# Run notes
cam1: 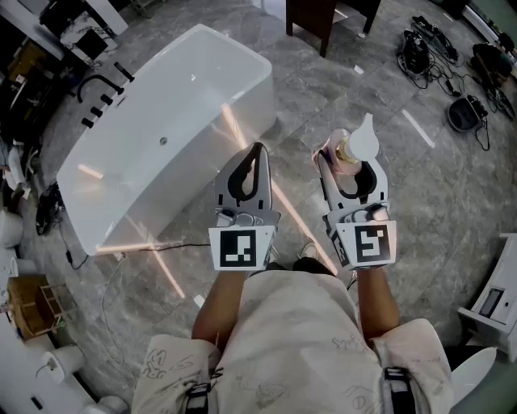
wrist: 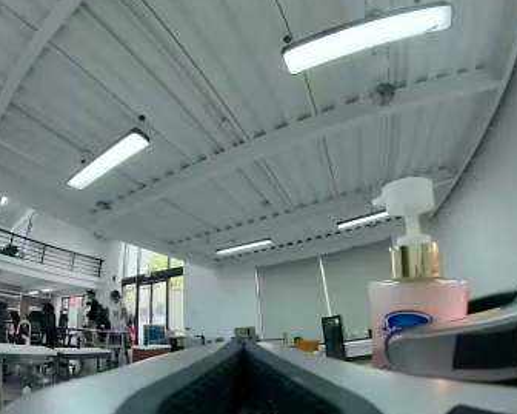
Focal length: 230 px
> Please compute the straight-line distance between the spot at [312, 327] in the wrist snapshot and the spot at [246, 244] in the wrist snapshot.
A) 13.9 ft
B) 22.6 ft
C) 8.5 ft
C)
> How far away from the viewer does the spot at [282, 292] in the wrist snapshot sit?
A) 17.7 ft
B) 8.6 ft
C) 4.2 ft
A)
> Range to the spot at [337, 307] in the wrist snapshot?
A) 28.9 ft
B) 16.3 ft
B)
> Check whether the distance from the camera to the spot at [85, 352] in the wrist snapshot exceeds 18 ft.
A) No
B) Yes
A)
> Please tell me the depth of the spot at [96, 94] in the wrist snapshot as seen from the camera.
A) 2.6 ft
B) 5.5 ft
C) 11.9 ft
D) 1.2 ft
B)
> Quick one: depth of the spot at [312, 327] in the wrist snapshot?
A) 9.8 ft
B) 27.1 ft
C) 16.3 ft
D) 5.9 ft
C)
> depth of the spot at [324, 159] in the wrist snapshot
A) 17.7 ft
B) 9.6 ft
B)
